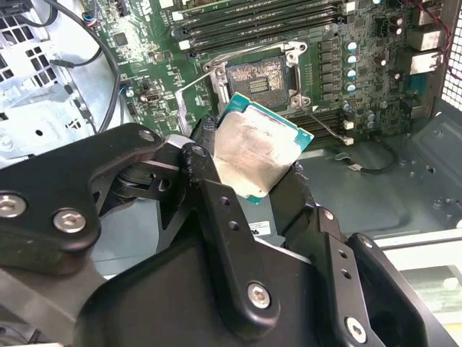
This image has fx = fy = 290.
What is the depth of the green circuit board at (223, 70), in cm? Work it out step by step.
True size ≈ 27.6 cm
Edges: (120, 70), (396, 70)
Size in pixels = 396 − 120 = 276 px
Distance from the camera = focal length × true size / size in pixels = 290 × 27.6 / 276 = 29.0 cm
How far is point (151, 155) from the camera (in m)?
0.101
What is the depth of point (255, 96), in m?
0.299
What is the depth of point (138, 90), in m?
0.300
